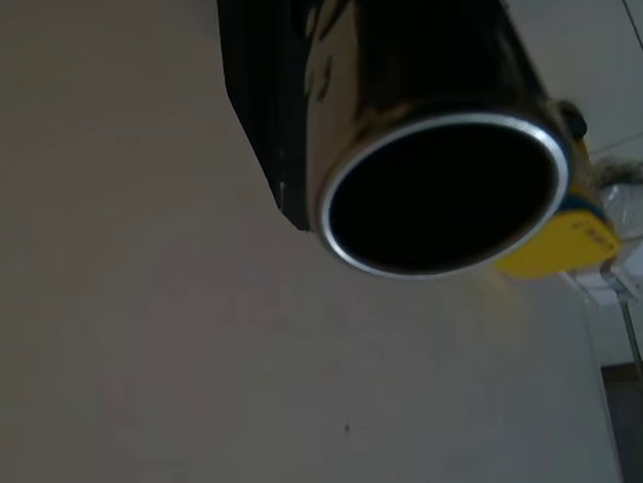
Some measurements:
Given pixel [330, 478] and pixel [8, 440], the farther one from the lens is pixel [330, 478].
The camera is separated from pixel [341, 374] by 60.2 centimetres.
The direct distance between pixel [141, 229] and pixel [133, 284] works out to 5.2 centimetres.
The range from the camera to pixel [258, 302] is 53.9 centimetres.
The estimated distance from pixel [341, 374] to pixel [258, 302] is 13.6 centimetres.
